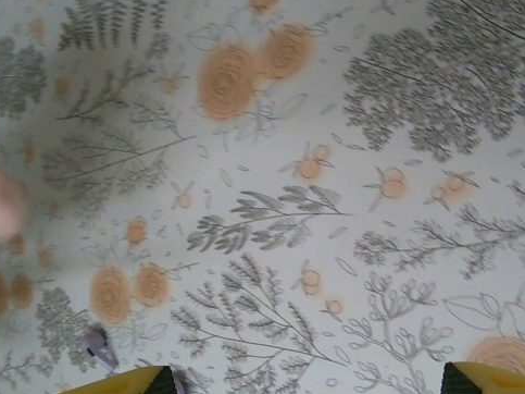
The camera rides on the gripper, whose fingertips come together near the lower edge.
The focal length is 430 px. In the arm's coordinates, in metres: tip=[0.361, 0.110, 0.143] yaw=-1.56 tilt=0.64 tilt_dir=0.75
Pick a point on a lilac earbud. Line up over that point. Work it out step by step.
Lilac earbud: at (98, 344)
Where the gripper would land: (424, 298)
Offset right in the picture ≈ -0.227 m
Offset up in the picture ≈ -0.045 m
Picture right, in the arm's axes = (cos(yaw), sin(yaw)) = (cos(-1.56), sin(-1.56)) = (0.011, -1.000)
Picture up, in the arm's axes = (-sin(yaw), cos(yaw)) = (1.000, 0.011)
Move = offset right * picture right + offset up * picture up = -0.227 * (0.011, -1.000) + (-0.045) * (1.000, 0.011) = (-0.047, 0.227) m
Goal = tip + move = (0.361, 0.110) + (-0.047, 0.227) = (0.314, 0.337) m
Length of the move = sqrt((-0.047)^2 + 0.227^2) = 0.232 m
Lined up before the move (within 0.02 m)? 0.232 >= 0.02, so no
